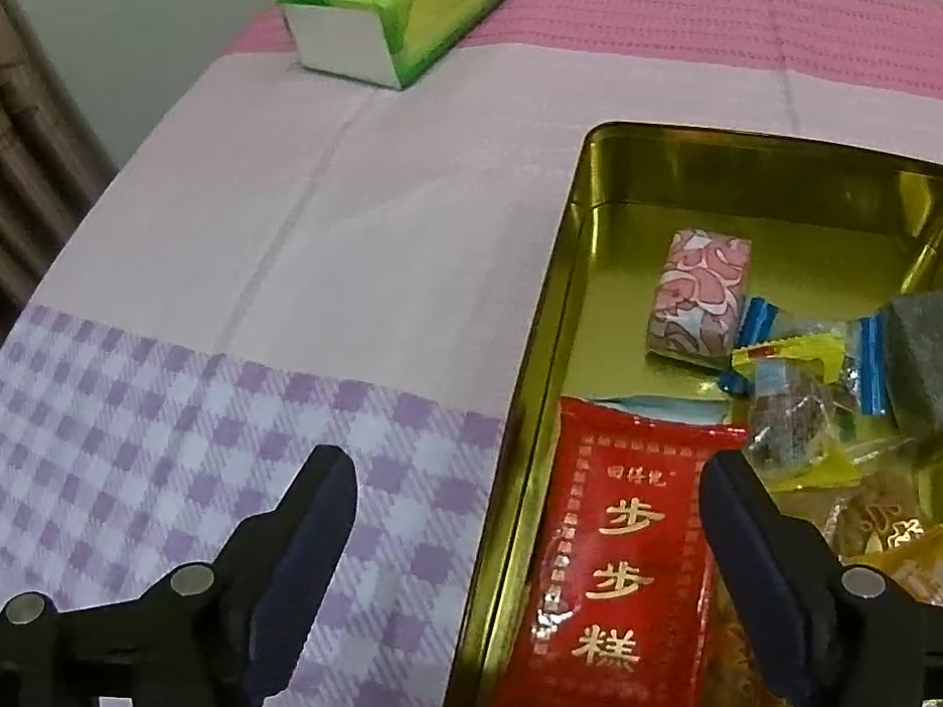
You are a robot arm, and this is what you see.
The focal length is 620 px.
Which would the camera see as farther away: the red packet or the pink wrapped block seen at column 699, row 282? pink wrapped block
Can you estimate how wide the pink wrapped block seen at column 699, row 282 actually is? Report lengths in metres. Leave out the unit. 0.03
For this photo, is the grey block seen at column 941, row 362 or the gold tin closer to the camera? grey block
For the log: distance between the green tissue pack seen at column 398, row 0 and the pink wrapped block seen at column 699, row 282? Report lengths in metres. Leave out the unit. 0.24
